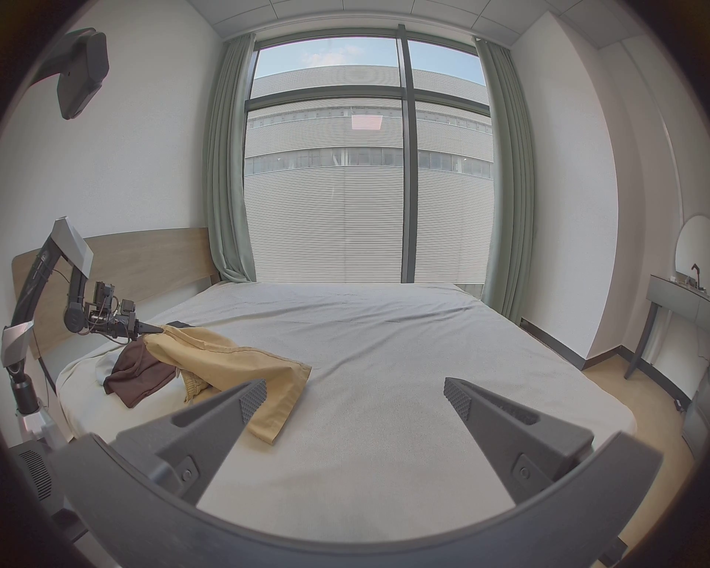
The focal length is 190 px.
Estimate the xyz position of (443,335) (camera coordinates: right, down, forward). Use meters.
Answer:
(0.352, 0.201, 0.700)

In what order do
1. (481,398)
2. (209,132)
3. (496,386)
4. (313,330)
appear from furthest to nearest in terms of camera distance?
1. (209,132)
2. (313,330)
3. (496,386)
4. (481,398)

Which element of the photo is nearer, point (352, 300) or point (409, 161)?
point (352, 300)

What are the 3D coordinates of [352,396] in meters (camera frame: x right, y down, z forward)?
(-0.005, 0.275, 0.427)

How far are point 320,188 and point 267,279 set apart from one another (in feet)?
2.916

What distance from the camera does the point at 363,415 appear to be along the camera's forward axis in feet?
1.224

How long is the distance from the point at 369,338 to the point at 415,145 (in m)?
1.423

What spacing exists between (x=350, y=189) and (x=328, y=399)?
1445mm

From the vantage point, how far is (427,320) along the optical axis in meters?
0.834

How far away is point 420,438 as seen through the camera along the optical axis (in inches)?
11.95

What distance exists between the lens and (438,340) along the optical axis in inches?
26.13

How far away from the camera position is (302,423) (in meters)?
0.350

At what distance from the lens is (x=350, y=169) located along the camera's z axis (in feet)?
4.554

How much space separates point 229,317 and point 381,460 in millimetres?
846

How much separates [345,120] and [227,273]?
1.588m

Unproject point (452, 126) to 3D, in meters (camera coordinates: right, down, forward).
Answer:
(0.821, -1.316, 1.204)

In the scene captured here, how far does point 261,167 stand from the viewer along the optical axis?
134.8 centimetres

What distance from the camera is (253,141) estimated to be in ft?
4.211

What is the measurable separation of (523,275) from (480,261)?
1.323 feet

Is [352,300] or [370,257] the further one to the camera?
[370,257]

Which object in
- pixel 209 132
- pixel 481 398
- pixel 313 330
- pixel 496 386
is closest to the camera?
pixel 481 398

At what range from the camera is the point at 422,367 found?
0.522m

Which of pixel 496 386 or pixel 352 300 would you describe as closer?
pixel 496 386
